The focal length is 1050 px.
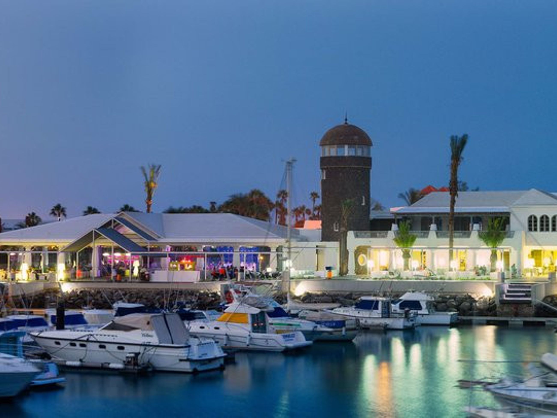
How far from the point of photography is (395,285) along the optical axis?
204 ft

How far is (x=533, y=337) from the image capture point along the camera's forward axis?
50.6 meters

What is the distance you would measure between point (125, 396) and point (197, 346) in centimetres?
447

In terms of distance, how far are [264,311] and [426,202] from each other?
33.2m

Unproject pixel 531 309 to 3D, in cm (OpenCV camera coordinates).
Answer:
(1392, 552, 5747)

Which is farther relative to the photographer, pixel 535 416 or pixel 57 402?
pixel 57 402

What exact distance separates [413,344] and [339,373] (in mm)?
9175

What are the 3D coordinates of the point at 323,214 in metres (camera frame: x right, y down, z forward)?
(3.22, 0.39, 75.56)

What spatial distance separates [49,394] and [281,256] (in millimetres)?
38822

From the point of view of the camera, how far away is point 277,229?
75131 mm

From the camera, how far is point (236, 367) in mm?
40852

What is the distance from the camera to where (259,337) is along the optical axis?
4420cm

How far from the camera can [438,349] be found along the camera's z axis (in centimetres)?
4653

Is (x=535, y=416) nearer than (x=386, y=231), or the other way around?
(x=535, y=416)

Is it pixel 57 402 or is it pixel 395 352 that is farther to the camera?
pixel 395 352

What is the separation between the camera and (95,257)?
2793 inches

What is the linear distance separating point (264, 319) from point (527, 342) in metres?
12.6

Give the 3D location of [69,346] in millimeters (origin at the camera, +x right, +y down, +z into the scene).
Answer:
(-7696, 5075, 39259)

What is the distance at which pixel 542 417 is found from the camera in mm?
24143

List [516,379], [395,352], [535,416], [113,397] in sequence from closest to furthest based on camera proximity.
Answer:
[535,416], [516,379], [113,397], [395,352]

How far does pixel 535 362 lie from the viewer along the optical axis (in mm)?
31053

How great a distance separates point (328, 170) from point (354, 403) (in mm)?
42511

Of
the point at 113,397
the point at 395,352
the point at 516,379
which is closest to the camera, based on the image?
the point at 516,379
